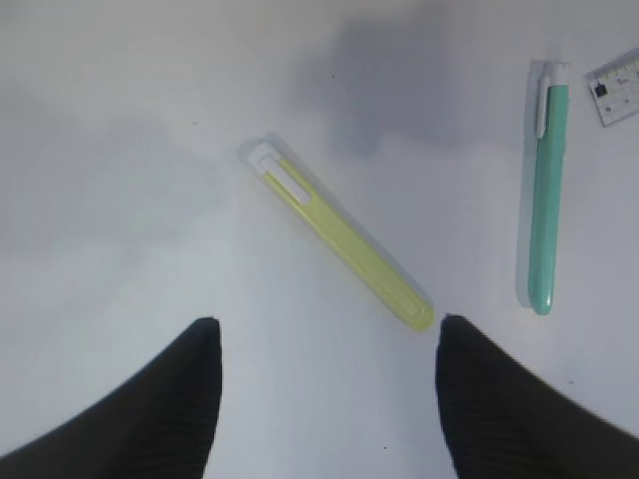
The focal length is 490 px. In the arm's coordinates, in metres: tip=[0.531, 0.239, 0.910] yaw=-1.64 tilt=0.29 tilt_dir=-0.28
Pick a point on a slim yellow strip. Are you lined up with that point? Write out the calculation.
Slim yellow strip: at (339, 239)
Spot straight below the gripper: (309, 262)
Gap right in the picture ≈ 0.015 m
Gap up in the picture ≈ 0.013 m
Picture right, in the arm's axes = (cos(yaw), sin(yaw)) = (cos(-1.64), sin(-1.64)) = (-0.069, -0.998)
Picture up, in the arm's axes = (-sin(yaw), cos(yaw)) = (0.998, -0.069)
Move = gap right × picture right + gap up × picture up = 0.015 × (-0.069, -0.998) + 0.013 × (0.998, -0.069) = (0.012, -0.016) m
Goal = tip + move = (0.531, 0.239) + (0.012, -0.016) = (0.543, 0.223) m
Length of the move = √(0.012² + (-0.016)²) = 0.02000 m
Lined up (within 0.02 m)? 0.02000 ≥ 0.02, so no
